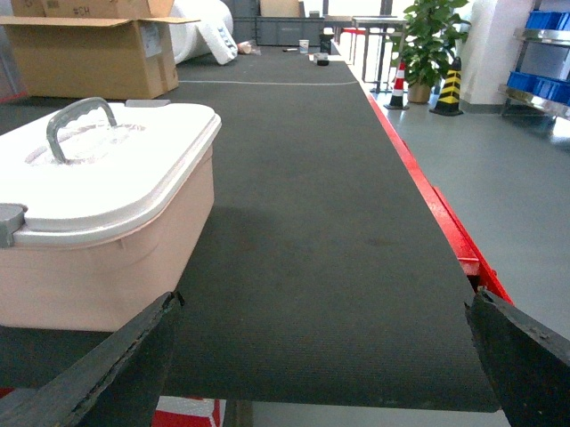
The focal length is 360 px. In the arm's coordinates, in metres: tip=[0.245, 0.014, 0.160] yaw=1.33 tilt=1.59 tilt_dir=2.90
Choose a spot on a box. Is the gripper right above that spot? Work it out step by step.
Box: at (99, 258)
Where the gripper would land: below the picture
Gap right in the picture: about -0.162 m
Gap up in the picture: about 0.150 m
Picture right, in the arm's axes = (cos(yaw), sin(yaw)) = (cos(1.33), sin(1.33)) = (0.238, 0.971)
Picture up, in the arm's axes = (-sin(yaw), cos(yaw)) = (-0.971, 0.238)
Move = gap right * picture right + gap up * picture up = -0.162 * (0.238, 0.971) + 0.150 * (-0.971, 0.238) = (-0.184, -0.122) m
Target = tip + move = (0.245, 0.014) + (-0.184, -0.122) = (0.061, -0.108) m
Distance to move = sqrt((-0.184)^2 + (-0.122)^2) = 0.221 m
Lined up (within 0.02 m)? 0.221 >= 0.02, so no
